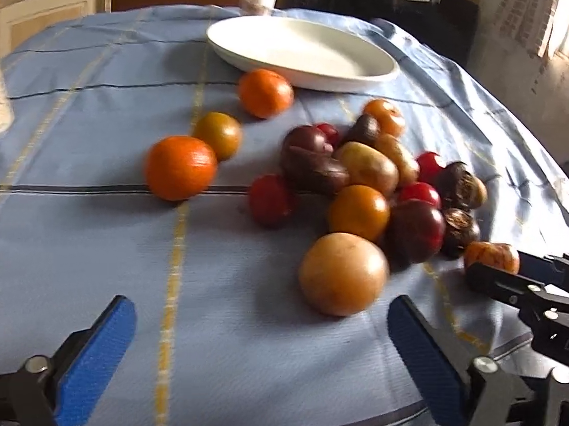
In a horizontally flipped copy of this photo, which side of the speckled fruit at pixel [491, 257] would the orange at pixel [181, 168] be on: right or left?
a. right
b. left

a.

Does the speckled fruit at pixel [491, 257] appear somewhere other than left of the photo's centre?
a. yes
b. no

a.

